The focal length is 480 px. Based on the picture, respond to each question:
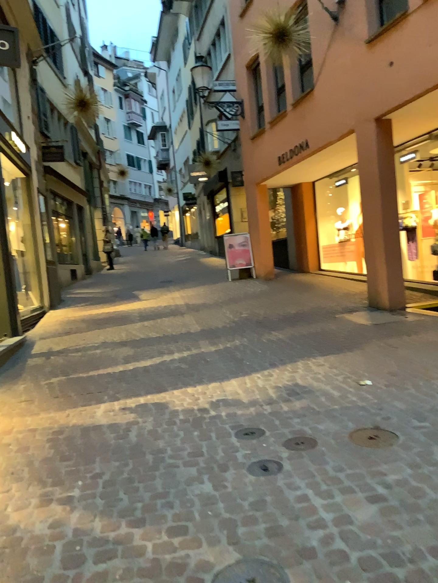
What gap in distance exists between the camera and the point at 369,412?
10.5ft

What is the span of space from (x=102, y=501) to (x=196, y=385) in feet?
5.86

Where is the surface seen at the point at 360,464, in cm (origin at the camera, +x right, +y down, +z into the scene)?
(74, 94, 252)

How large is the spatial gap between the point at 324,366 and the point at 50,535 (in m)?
2.77

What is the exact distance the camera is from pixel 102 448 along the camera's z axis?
294 centimetres

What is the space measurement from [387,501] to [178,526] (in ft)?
3.09

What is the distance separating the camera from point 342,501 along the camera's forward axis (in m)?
2.21

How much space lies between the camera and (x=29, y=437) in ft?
10.5

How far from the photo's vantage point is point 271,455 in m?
2.71

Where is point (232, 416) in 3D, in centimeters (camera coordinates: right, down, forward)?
(10, 91, 333)

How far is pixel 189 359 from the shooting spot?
15.9ft

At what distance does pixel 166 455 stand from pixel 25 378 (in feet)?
8.06

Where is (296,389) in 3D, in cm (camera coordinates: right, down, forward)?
(61, 81, 377)

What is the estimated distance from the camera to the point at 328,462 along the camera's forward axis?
257 centimetres

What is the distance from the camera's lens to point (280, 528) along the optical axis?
2055mm

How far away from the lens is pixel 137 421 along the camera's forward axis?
11.0ft
